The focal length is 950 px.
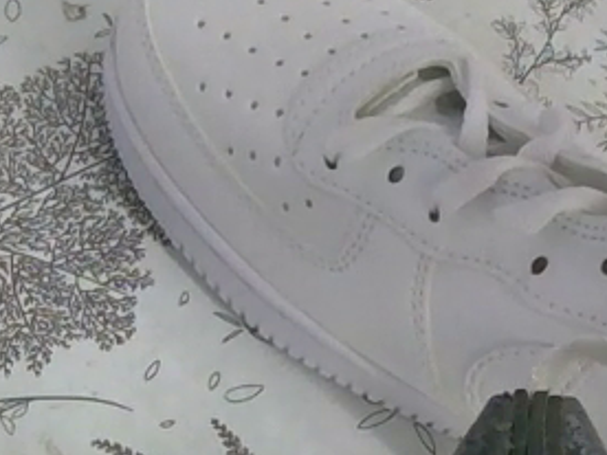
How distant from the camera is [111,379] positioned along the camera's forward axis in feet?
0.851

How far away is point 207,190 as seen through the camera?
0.239m

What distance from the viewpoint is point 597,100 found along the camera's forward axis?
12.24 inches

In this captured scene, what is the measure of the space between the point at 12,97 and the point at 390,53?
117 millimetres

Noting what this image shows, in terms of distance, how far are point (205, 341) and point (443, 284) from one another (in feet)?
0.283

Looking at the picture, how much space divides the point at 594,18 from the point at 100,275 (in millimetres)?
185

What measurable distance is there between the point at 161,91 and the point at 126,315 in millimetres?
62

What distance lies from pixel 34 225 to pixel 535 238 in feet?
0.474

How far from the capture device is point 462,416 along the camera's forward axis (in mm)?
212

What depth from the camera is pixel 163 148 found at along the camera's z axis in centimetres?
24.7

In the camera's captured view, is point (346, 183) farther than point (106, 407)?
No

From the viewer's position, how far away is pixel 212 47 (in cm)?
23.8

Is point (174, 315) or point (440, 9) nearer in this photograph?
point (174, 315)

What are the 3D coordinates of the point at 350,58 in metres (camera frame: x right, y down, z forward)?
(0.012, -0.039, 0.228)

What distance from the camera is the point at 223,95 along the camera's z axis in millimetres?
233

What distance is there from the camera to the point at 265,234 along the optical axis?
0.231m

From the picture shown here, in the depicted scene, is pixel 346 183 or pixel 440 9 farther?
pixel 440 9

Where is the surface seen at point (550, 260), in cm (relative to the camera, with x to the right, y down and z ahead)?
(4.9, 0.6, 18.5)

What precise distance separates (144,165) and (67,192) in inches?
1.38

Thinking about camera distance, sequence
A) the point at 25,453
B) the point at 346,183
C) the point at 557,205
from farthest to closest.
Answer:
the point at 25,453
the point at 346,183
the point at 557,205

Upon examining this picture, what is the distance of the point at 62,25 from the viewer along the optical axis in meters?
0.304

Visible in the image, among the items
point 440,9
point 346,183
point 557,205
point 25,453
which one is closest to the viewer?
point 557,205

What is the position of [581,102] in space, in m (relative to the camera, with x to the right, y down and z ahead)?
(0.093, -0.043, 0.310)
